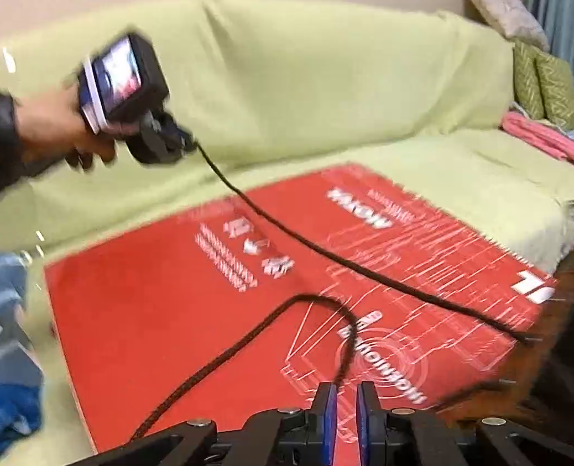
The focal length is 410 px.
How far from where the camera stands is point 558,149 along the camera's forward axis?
4.727 feet

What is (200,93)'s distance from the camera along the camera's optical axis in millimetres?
940

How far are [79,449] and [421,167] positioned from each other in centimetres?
111.7

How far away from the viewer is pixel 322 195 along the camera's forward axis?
46.5 centimetres

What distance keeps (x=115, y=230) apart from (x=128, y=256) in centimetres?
54.6

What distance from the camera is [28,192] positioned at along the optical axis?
76.7cm

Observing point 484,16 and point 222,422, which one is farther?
point 484,16

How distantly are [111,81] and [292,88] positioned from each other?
0.79 metres

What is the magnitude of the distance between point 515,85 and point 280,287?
70.31 inches

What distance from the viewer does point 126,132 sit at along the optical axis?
1.159 ft

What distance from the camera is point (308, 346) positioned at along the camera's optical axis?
0.919 feet

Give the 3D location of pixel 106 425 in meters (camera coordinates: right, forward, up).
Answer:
(-0.119, 0.224, -0.115)

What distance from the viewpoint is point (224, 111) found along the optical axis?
0.99 meters

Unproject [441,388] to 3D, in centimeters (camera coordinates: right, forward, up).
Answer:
(10.1, 24.4, -10.1)

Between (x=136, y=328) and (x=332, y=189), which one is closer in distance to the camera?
(x=136, y=328)

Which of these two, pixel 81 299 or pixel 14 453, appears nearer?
pixel 81 299

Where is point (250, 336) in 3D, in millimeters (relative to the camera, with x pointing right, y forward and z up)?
(-27, 283, -72)

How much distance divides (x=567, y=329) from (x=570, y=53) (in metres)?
2.40

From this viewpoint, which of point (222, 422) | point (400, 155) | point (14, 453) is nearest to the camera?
point (222, 422)

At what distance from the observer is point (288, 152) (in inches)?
45.18

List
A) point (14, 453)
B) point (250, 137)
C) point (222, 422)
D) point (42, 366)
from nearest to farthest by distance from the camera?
point (222, 422) < point (14, 453) < point (42, 366) < point (250, 137)

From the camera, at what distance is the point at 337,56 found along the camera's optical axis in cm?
108.5

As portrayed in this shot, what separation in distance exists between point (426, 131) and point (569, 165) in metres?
0.63
